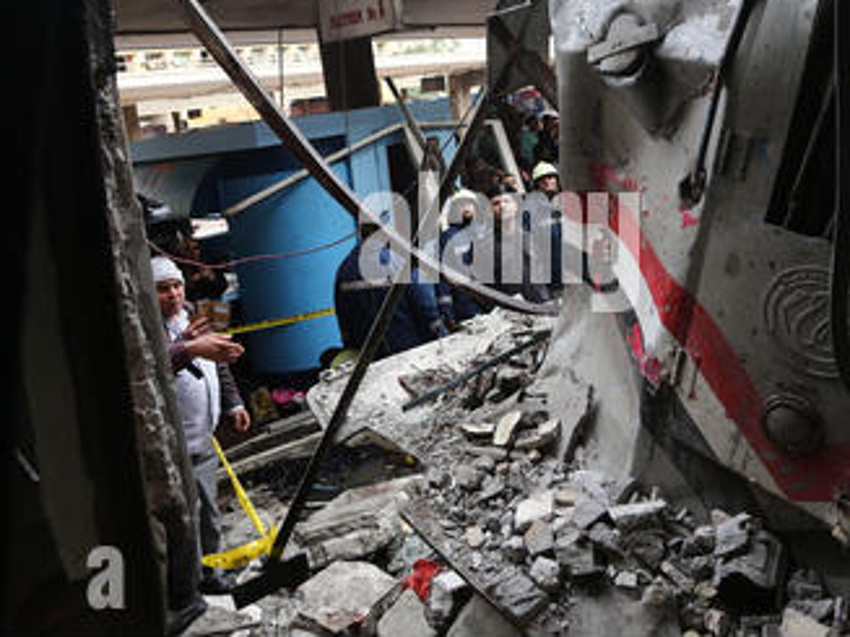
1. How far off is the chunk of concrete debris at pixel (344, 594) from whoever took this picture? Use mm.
4153 millimetres
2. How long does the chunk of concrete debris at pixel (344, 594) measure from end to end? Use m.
0.514 metres
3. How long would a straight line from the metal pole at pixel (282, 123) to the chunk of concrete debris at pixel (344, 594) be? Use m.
2.449 metres
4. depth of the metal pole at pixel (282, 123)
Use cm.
402.2 centimetres
